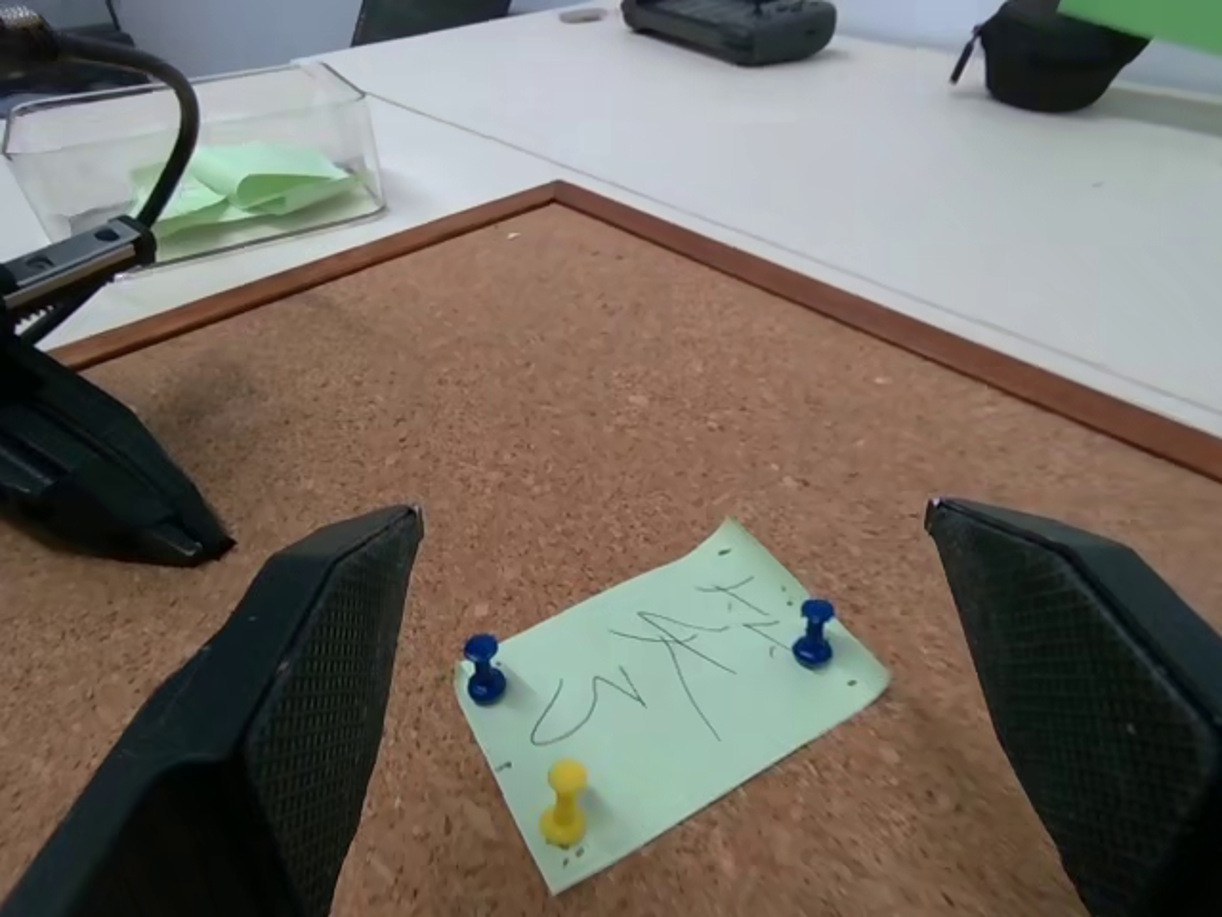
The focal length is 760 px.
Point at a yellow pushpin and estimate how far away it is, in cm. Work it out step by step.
Pixel: (562, 826)
Opposite edges: (562, 845), (565, 759)
Size in the image = sqrt((565 - 562)^2 + (845 - 759)^2) = 86 px
Physical size: about 1.5 cm
Distance = focal length * physical size / size in the image = 760 * 1.5 / 86 = 13.3 cm
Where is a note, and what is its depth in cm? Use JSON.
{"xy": [669, 682], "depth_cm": 15.4}
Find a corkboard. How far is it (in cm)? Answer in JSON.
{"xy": [579, 396], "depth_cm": 23.2}
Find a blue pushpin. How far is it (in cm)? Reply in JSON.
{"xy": [485, 686], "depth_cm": 15.1}
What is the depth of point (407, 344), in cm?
25.9
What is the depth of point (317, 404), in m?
0.233
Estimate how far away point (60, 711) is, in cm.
15.1
